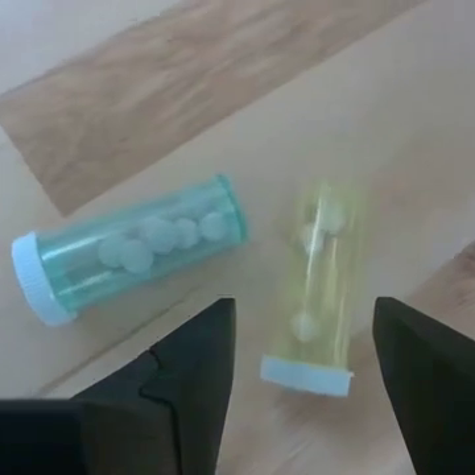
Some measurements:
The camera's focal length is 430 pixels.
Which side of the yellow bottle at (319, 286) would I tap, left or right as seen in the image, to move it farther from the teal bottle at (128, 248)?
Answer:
left
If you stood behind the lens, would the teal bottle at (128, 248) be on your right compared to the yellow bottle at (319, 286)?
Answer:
no
